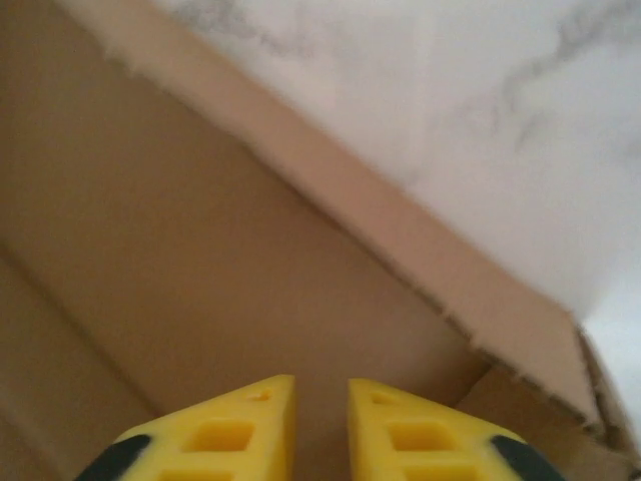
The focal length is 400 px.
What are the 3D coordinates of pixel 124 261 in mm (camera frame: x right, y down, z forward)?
(-91, 8, 183)

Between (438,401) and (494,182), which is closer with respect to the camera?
(494,182)

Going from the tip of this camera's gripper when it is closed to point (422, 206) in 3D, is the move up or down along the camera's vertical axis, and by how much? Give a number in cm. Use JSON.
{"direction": "up", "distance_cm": 4.7}

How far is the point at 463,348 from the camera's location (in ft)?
0.412

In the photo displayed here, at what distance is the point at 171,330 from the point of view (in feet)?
0.592

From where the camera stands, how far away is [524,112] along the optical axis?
10.4cm

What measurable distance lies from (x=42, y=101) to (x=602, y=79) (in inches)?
8.49

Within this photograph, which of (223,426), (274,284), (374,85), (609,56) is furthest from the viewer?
(274,284)

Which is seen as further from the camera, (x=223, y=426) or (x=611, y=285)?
(x=611, y=285)

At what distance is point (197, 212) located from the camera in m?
0.159

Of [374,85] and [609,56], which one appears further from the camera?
[374,85]

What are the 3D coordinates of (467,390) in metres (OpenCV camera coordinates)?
(0.048, 0.048, 0.128)

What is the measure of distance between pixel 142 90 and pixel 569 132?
0.488ft

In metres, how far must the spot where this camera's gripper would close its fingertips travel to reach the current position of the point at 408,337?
0.049

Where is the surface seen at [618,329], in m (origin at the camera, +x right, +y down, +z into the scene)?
(0.081, 0.023, 0.106)

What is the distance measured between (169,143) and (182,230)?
1.39 inches

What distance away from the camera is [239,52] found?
134 mm

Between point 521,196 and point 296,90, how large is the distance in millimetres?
76

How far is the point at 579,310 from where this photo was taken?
109 mm

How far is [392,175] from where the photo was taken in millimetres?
122

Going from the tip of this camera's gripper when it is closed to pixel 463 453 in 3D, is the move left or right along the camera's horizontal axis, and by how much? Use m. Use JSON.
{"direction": "right", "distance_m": 0.021}

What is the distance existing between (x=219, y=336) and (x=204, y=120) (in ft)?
0.291

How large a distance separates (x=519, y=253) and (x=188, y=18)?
13.5 centimetres

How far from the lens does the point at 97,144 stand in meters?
0.173

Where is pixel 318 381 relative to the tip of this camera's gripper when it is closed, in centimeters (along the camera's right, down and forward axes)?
(-0.1, 1.7, 6.0)

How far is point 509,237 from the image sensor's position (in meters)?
0.112

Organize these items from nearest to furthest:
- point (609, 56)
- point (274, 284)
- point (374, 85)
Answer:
point (609, 56) → point (374, 85) → point (274, 284)
